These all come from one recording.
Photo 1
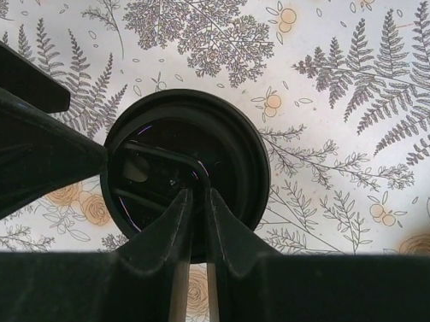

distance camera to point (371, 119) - 233 mm
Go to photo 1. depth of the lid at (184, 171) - 159 mm
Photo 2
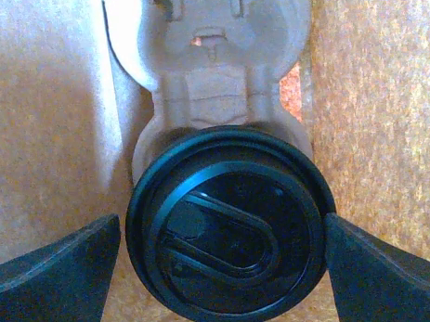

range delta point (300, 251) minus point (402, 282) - 62 mm
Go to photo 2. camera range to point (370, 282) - 98 mm
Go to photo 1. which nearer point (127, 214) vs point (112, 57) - point (127, 214)
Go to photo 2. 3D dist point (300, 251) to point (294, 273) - 9 mm
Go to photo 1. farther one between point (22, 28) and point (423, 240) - point (22, 28)
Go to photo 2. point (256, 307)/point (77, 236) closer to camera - point (77, 236)
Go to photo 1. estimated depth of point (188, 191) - 148 mm
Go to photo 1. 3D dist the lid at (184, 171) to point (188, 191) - 14 mm
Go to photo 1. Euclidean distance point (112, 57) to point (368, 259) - 266 mm
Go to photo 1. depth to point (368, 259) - 35 mm
